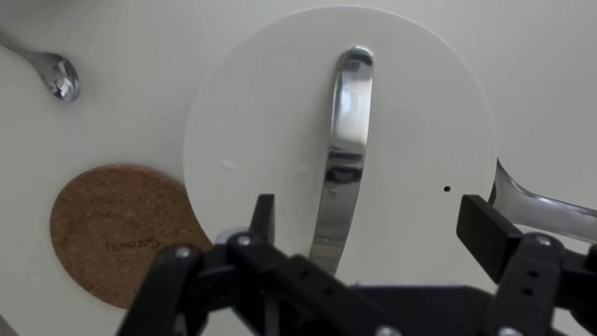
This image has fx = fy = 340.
sensor-to-curved metal lid handle at x=350, y=122 distance: 17.7 centimeters.
sensor-to-pixel x=62, y=224 distance: 37.2 centimeters.
line length the curved metal lid handle at x=350, y=122 to pixel x=211, y=189: 10.1 centimeters.
pixel x=353, y=304 observed depth: 7.8 centimeters.
